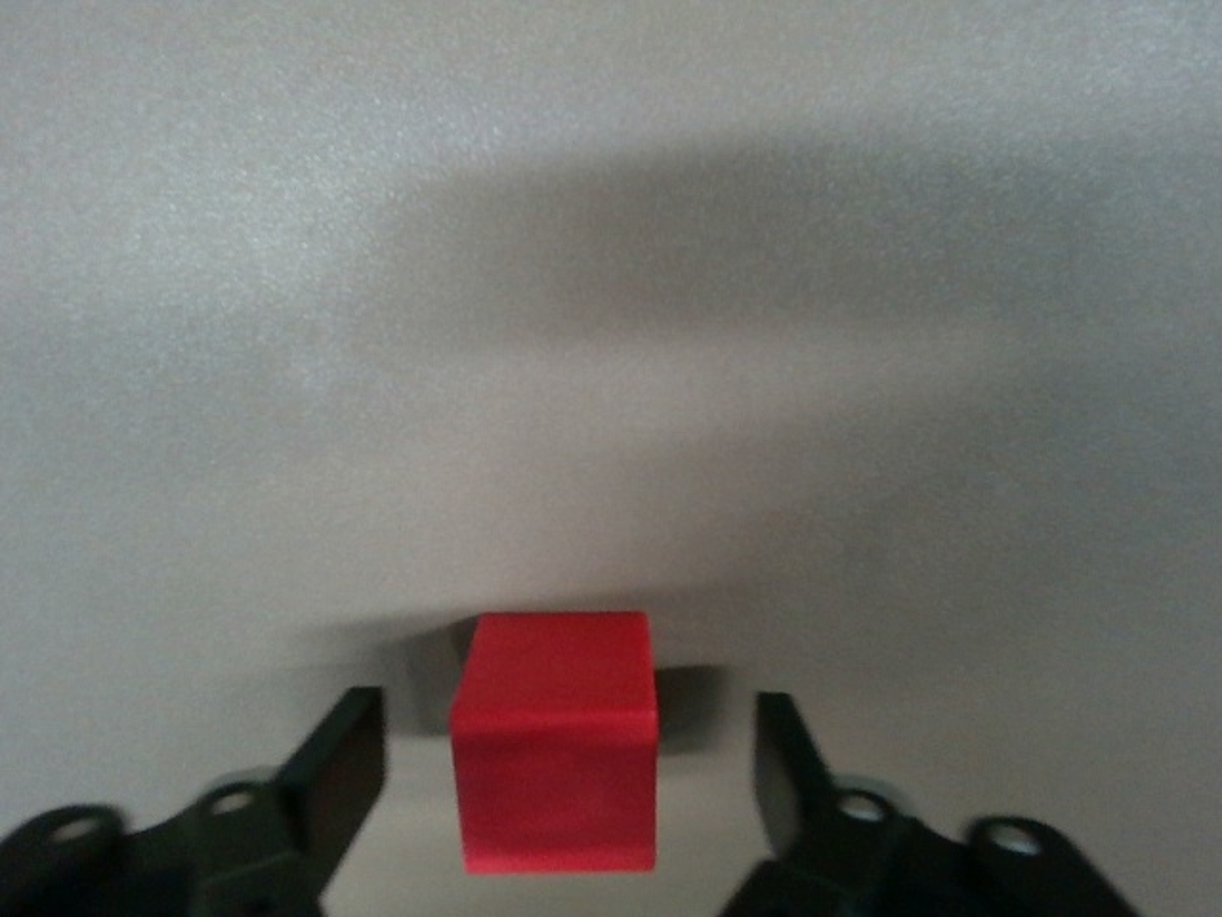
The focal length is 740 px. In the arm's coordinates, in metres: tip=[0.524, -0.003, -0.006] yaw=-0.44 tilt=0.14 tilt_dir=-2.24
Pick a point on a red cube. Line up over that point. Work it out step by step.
Red cube: pixel (558, 767)
Where the gripper would land: (570, 746)
Gap right in the image ~ 0.001 m
Gap up in the image ~ 0.016 m (measured parallel to the ground, though from here the point appears below the landing spot)
Image right, in the arm's axes = (cos(yaw), sin(yaw)) = (cos(-0.44), sin(-0.44)) = (0.905, -0.426)
Image up, in the arm's axes = (-sin(yaw), cos(yaw)) = (0.426, 0.905)
Move = gap right * image right + gap up * image up = 0.001 * (0.905, -0.426) + 0.016 * (0.426, 0.905) = (0.008, 0.014) m
Target = tip + move = (0.524, -0.003) + (0.008, 0.014) = (0.532, 0.011) m
Distance to move = sqrt(0.008**2 + 0.014**2) = 0.016 m
Lined up before moving (within 0.02 m)? 0.016 < 0.02, so yes
